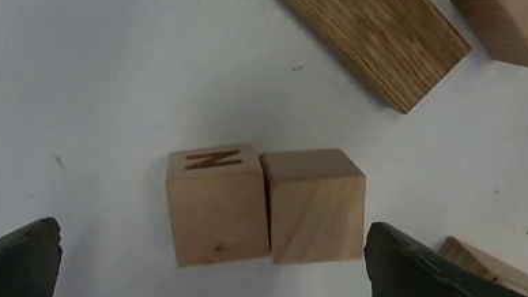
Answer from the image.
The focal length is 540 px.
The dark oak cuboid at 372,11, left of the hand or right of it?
Right
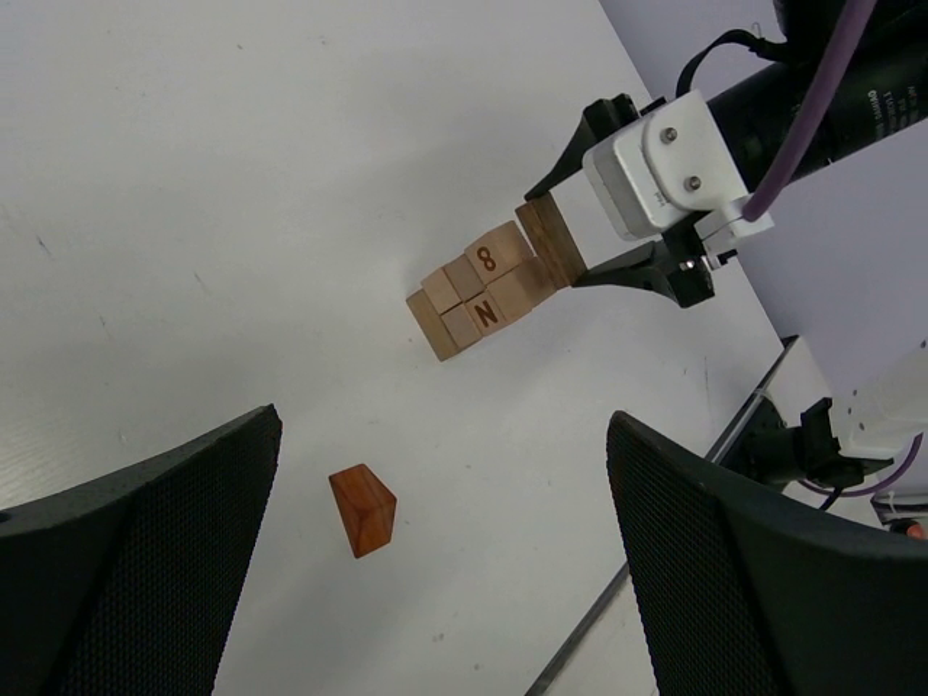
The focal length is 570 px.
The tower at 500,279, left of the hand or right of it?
Right
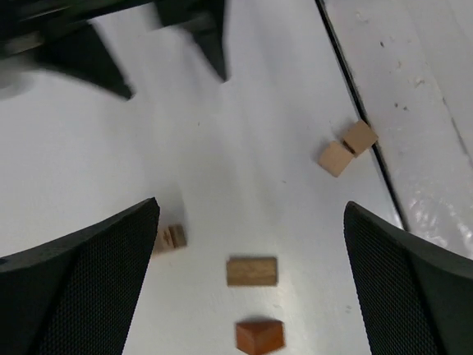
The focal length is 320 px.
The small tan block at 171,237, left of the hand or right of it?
Left
